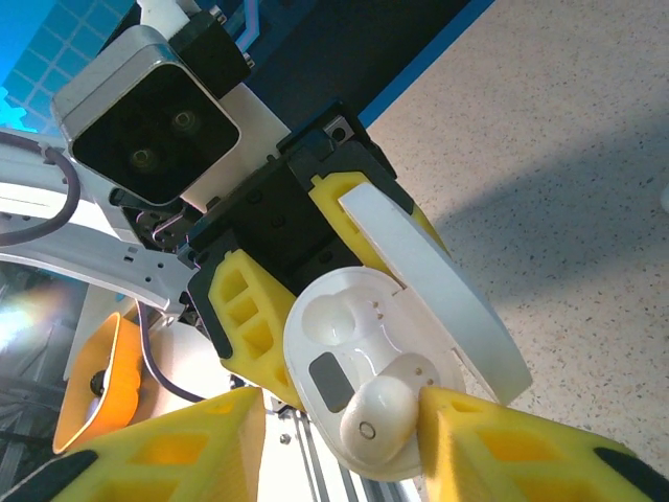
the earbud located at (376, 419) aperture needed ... 0.8in.
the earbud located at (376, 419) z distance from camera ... 3.4in.
